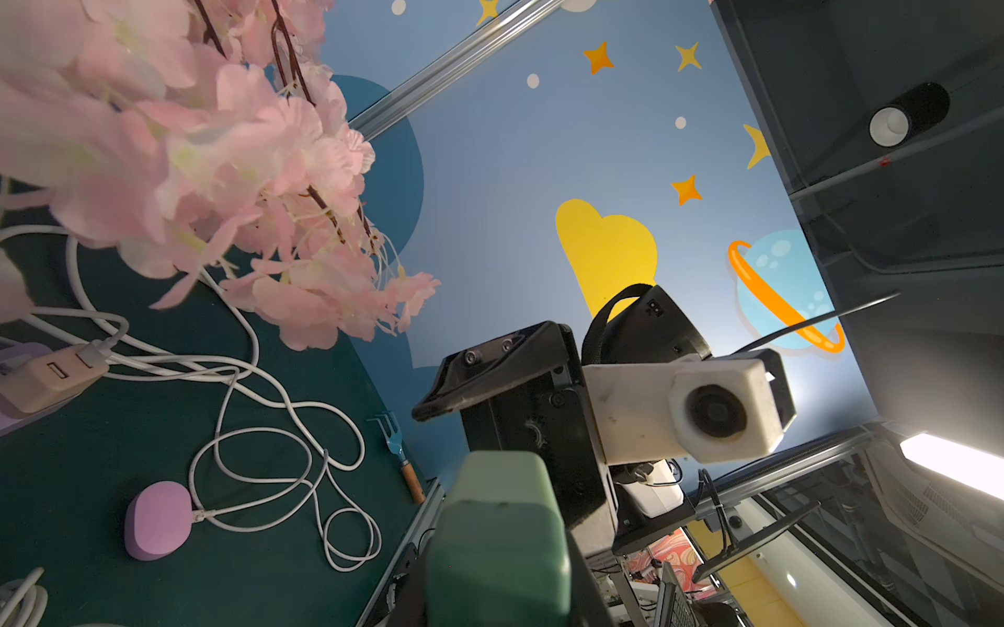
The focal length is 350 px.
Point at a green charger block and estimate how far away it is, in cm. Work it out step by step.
Location: (468, 571)
Opposite edges: (434, 538), (565, 538)
Apparent size = 565 - 434 = 131 px
True size ≈ 2.8 cm
Distance from the camera = focal length * true size / apparent size = 350 * 2.8 / 131 = 7.5 cm
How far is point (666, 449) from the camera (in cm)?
16.6
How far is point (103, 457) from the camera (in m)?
0.303
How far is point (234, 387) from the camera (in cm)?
44.3
